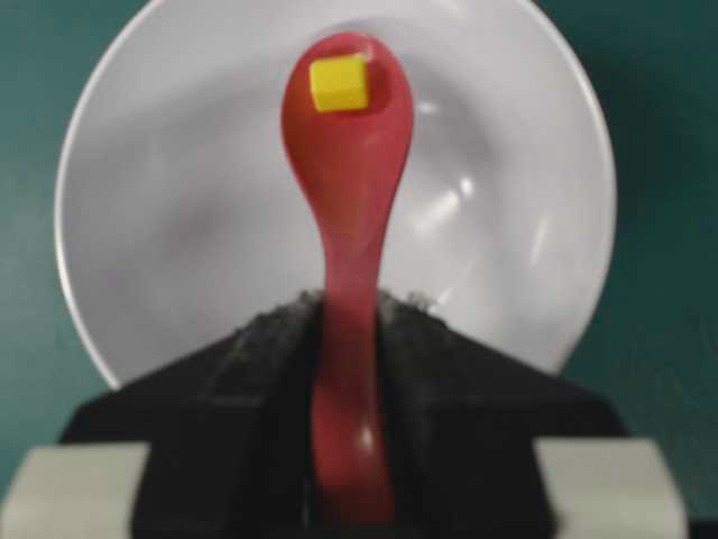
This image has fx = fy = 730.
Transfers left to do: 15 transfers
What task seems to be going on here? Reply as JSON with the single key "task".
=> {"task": "moving a small yellow block on a red spoon over a white bowl"}
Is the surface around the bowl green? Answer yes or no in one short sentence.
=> Yes, the surface around the bowl is green.
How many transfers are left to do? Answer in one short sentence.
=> There are 15 transfers left to do.
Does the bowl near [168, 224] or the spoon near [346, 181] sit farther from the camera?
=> The bowl
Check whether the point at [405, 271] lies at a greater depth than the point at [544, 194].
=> Yes
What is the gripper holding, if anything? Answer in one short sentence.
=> The gripper is holding a red spoon.
